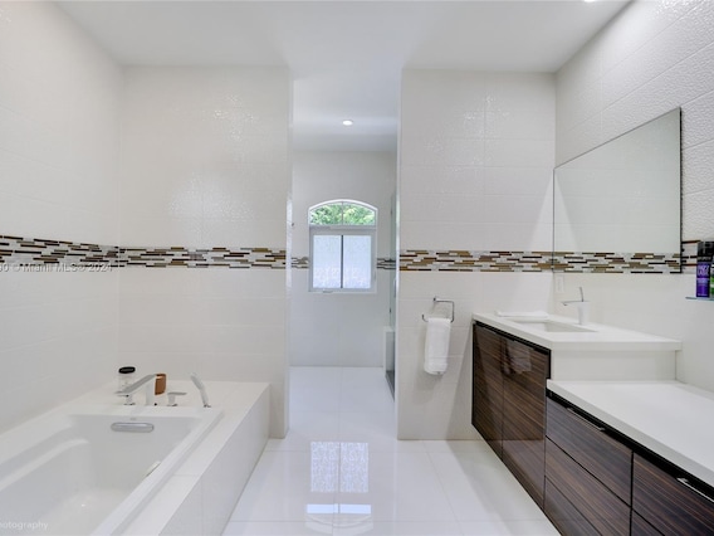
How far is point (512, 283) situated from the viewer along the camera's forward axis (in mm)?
2596

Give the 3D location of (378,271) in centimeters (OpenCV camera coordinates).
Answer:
(27, 4, 448)

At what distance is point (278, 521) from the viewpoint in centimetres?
173

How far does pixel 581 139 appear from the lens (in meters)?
2.34

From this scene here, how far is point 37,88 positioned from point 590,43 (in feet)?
10.3

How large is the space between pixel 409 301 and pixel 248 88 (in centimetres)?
189

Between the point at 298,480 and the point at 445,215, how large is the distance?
1.93m

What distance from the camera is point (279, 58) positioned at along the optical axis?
2.44m

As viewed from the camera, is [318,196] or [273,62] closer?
[273,62]

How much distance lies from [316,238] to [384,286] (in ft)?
3.42

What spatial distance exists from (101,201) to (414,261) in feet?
6.97

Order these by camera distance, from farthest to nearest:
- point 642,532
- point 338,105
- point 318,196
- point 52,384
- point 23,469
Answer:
1. point 318,196
2. point 338,105
3. point 52,384
4. point 23,469
5. point 642,532

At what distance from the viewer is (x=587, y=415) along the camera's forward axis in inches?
55.2

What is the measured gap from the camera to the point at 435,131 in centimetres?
258

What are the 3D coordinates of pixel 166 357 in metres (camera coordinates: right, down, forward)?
(-1.35, 0.63, 2.54)

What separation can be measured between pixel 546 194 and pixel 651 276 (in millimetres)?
997

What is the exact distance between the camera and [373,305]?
14.6 ft

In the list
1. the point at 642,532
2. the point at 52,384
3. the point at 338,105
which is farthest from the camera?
the point at 338,105

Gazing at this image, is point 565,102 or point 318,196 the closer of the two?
point 565,102

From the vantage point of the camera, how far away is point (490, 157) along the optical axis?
2584 millimetres

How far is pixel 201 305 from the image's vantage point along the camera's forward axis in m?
2.55

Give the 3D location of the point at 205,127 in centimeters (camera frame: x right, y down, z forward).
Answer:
(-107, -99, 254)

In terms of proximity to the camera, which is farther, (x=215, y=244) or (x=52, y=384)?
(x=215, y=244)
